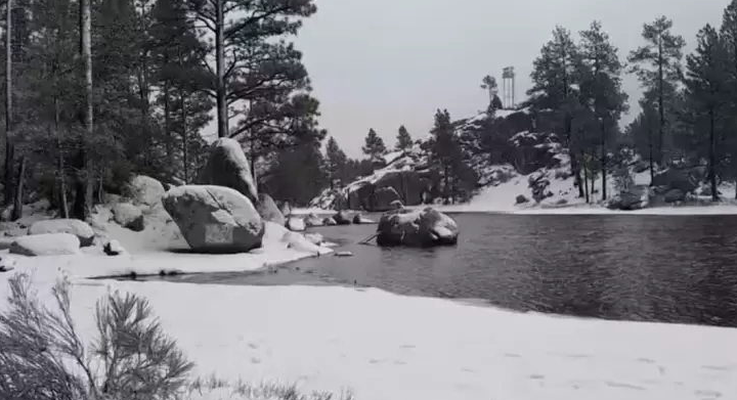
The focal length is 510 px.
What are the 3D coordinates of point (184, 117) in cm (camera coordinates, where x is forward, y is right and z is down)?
(2704, -987, -443)

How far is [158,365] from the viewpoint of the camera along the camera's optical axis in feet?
11.1

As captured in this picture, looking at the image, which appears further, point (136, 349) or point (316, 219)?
point (316, 219)

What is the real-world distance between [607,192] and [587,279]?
2016 inches

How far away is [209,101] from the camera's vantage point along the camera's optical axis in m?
27.1

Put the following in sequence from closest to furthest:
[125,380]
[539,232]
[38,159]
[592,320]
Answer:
[125,380], [592,320], [38,159], [539,232]

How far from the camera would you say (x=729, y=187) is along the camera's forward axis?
5123 cm

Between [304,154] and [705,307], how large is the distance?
1185 inches

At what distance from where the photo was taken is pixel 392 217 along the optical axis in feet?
74.8

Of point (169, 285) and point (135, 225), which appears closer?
point (169, 285)

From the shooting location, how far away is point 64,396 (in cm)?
300

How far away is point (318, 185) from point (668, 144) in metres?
42.2

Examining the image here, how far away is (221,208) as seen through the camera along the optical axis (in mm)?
15865

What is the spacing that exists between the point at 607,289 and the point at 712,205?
118 feet

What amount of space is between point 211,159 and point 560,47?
6277cm

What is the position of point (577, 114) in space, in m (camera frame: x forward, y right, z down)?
(57.11, 23.19, -9.50)

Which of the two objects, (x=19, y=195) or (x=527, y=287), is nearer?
(x=527, y=287)

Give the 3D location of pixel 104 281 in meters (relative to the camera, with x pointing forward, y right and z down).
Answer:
(10.51, -5.58, 1.74)

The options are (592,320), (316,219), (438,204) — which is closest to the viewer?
(592,320)

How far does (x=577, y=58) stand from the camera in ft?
209

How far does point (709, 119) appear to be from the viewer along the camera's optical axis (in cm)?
4186

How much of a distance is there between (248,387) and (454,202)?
227 ft

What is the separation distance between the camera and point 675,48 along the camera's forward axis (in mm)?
55706
